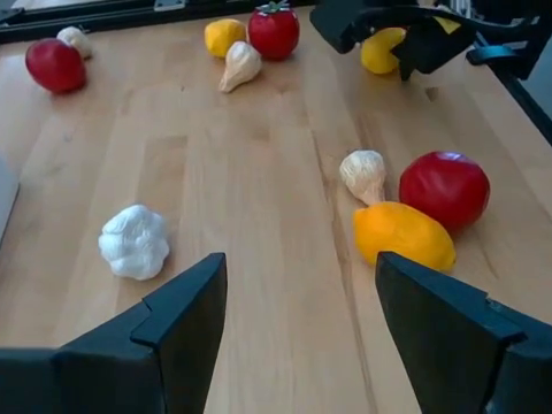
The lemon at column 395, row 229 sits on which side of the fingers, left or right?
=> right
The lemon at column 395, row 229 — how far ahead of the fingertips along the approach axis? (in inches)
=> 6.1 inches
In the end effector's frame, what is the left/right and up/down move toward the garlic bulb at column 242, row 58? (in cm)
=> left: 4.1 centimeters and up: 7.6 centimeters
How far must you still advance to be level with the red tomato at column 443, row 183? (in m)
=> 0.182 meters
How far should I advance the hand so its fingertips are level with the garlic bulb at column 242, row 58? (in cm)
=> 39.0 centimeters
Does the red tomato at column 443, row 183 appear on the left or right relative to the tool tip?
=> right
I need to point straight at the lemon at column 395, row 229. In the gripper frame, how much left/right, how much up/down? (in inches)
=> right: 3.3 inches and down: 2.0 inches
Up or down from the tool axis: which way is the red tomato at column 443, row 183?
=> down
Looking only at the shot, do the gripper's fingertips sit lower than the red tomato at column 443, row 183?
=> yes
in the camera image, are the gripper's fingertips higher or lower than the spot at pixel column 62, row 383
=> higher
